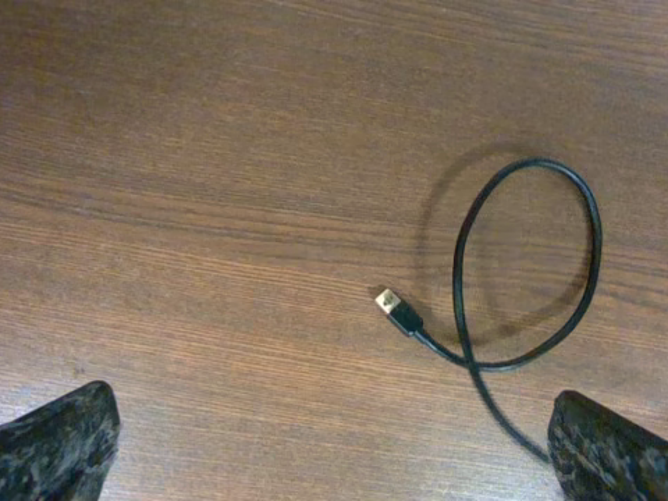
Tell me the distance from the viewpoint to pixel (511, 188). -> Around 30.3cm.
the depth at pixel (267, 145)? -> 30.3cm.
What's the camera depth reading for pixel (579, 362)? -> Approximately 29.0cm.
